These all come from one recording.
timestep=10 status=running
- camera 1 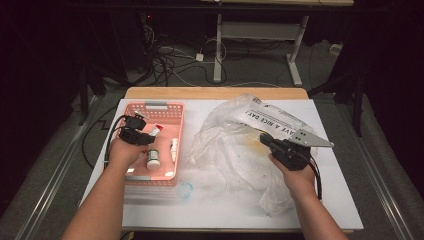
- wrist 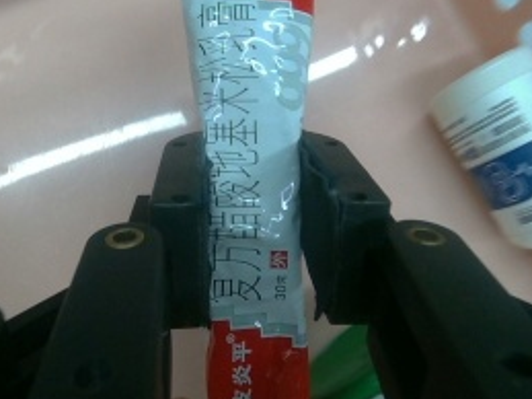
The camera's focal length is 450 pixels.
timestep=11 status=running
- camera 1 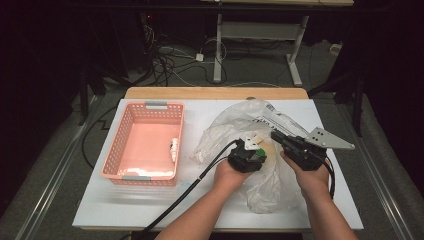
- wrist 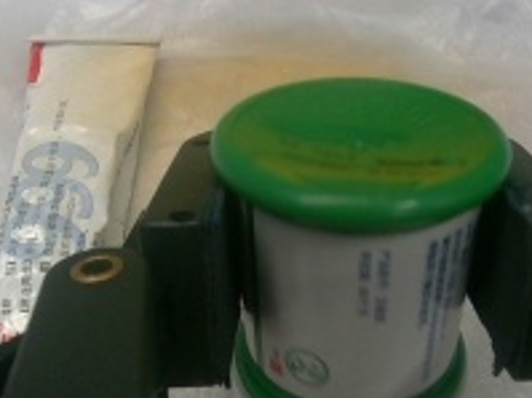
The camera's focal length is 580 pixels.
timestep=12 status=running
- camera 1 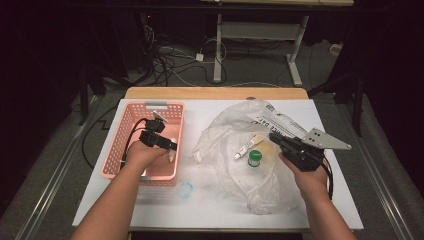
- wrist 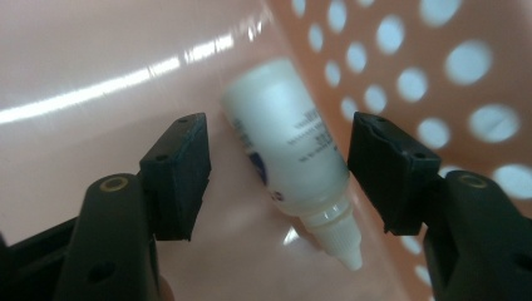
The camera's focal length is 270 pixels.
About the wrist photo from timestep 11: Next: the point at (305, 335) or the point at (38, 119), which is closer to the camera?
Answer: point at (305, 335)
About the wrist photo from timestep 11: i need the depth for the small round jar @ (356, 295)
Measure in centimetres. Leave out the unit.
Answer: 8.0
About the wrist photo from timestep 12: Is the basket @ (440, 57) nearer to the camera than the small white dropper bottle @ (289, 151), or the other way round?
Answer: basket
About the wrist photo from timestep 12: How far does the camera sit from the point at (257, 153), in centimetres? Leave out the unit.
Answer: 9.8
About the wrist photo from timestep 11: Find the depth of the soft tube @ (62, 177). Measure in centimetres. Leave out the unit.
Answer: 12.5
